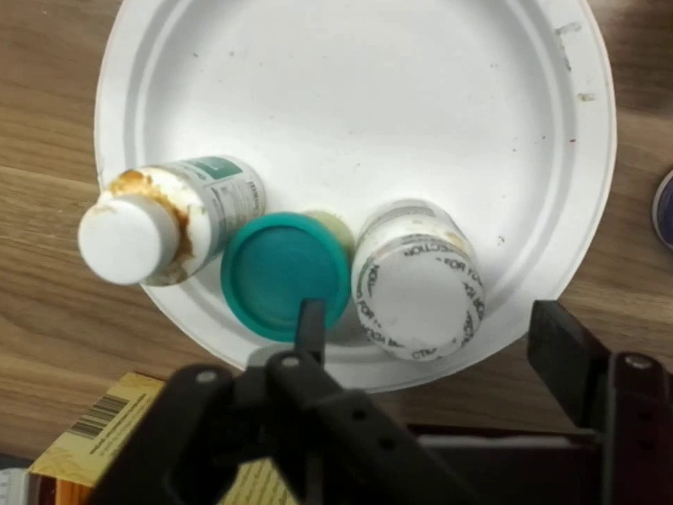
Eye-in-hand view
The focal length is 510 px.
Input: Can you tell if the teal-lidded tub at (281, 271) is more than 10 cm away from the camera?
Output: yes
Input: Which one is deeper in the image, the printed-cap bottle at (417, 287) or the tray at (347, 91)? Answer in a sentence.
Output: In terms of distance to the camera, between the tray at (347, 91) and the printed-cap bottle at (417, 287) the larger belongs to the tray.
Input: In three-dimensional space, how far apart are point (30, 273) and the printed-cap bottle at (417, 287), in centimetres? No need to be exact. Answer in a sentence.
Output: The vector from point (30, 273) to the printed-cap bottle at (417, 287) has a length of 22 cm.
